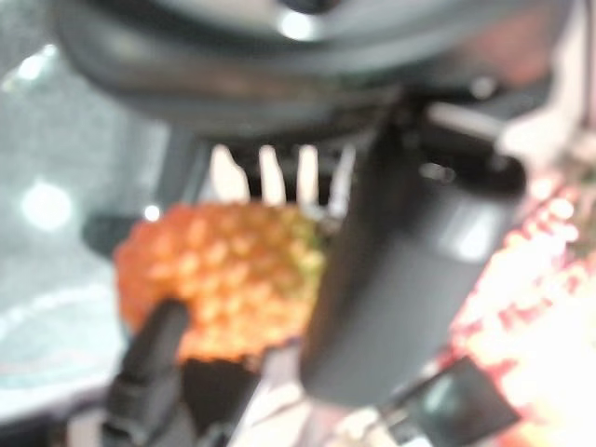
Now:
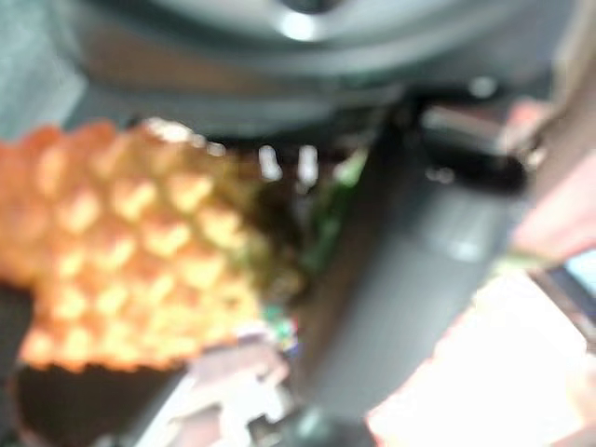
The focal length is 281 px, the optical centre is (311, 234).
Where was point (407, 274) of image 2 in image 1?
on the gripper
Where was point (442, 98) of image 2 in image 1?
on the gripper
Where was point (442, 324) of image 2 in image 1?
on the gripper
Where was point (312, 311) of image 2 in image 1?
moved
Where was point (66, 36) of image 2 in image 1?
on the gripper
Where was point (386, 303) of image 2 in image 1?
on the gripper
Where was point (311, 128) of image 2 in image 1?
on the gripper
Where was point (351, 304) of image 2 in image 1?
on the gripper
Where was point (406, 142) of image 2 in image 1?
on the gripper
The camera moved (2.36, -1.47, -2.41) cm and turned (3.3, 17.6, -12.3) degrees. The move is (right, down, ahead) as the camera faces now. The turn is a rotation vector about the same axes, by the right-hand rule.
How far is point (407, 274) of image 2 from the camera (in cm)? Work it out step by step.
Match in image 1: it moves with the camera, so can't triangulate
Depth by eye ≈ 5.3 cm
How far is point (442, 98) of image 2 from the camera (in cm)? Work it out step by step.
Match in image 1: it moves with the camera, so can't triangulate
Depth by eye ≈ 4.7 cm
